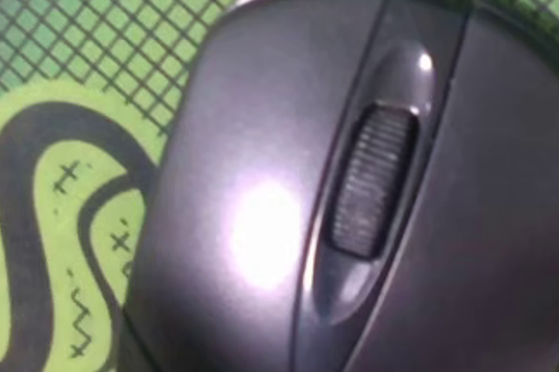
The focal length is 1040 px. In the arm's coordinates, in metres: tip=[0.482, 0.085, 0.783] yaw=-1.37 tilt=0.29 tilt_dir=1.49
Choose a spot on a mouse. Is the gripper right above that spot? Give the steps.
Mouse: at (367, 243)
Going straight down, the gripper lands at: (355, 296)
Gap right in the picture: about 0.001 m
Gap up in the picture: about 0.006 m
Picture right, in the arm's axes = (cos(yaw), sin(yaw)) = (cos(-1.37), sin(-1.37)) = (0.199, -0.980)
Picture up, in the arm's axes = (-sin(yaw), cos(yaw)) = (0.980, 0.199)
Move = gap right * picture right + gap up * picture up = 0.001 * (0.199, -0.980) + 0.006 * (0.980, 0.199) = (0.006, 0.000) m
New position = tip + move = (0.482, 0.085) + (0.006, 0.000) = (0.488, 0.085) m
Length of the move = sqrt(0.006^2 + 0.000^2) = 0.006 m
Lined up (within 0.02 m)? 0.006 < 0.02, so yes
